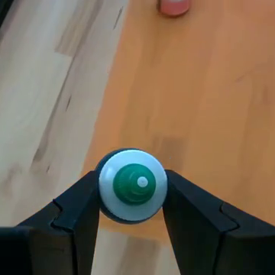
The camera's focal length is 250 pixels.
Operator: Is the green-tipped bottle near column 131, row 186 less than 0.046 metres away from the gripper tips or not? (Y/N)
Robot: Y
